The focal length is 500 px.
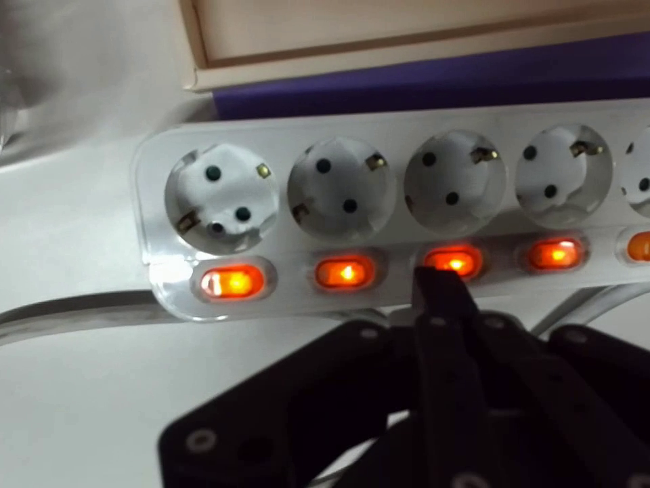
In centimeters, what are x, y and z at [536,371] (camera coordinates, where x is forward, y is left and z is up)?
(9.7, -4.2, -2.6)

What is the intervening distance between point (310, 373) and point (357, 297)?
90mm

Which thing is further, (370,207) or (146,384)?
(146,384)

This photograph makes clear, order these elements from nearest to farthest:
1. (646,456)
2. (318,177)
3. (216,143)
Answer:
(646,456) → (216,143) → (318,177)

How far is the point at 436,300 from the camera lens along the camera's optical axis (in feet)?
0.46

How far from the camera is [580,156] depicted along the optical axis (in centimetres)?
19.6

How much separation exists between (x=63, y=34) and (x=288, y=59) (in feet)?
0.29

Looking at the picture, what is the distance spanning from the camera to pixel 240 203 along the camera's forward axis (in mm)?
196

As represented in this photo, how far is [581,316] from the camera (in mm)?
228

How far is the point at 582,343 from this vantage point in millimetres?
114

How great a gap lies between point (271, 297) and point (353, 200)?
0.164 feet

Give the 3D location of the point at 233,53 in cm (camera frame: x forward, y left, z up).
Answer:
(19.9, 3.6, 7.6)

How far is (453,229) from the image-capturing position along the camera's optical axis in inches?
7.52

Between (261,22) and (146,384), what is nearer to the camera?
(261,22)

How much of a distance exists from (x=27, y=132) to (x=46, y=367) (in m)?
0.10

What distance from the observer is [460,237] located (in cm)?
18.8

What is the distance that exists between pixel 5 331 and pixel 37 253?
35 mm

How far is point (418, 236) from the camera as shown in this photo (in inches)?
7.36

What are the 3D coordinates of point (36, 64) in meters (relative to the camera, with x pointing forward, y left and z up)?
(0.200, 0.112, 0.070)

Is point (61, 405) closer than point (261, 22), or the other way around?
point (261, 22)

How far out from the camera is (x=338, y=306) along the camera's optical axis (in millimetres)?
194

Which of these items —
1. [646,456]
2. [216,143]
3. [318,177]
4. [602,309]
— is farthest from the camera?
[602,309]

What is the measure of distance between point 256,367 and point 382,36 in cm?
15.7
